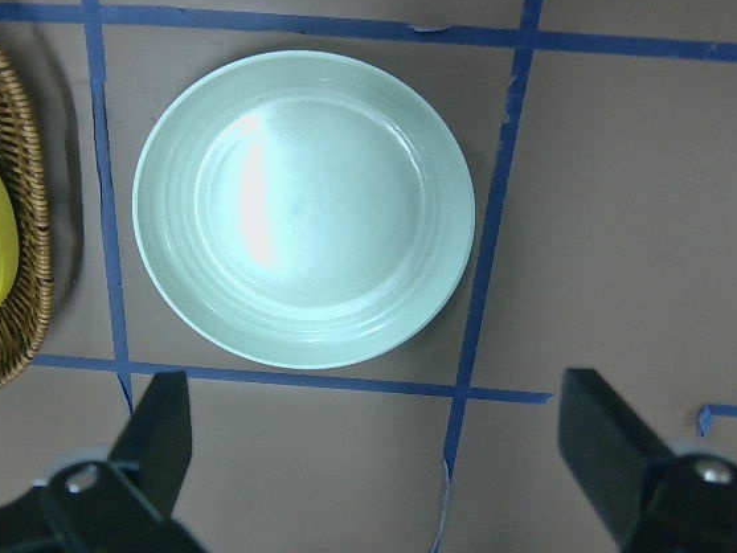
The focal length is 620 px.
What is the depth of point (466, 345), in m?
0.414
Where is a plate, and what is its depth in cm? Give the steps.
Pixel: (306, 201)
Endpoints: (132, 209), (473, 209)
Size in pixels = 473 - 132 = 341 px
True size ≈ 19.6 cm
Distance = focal length · true size / size in pixels = 620 · 19.6 / 341 = 35.6 cm
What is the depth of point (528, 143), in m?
0.357
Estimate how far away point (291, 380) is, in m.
0.433
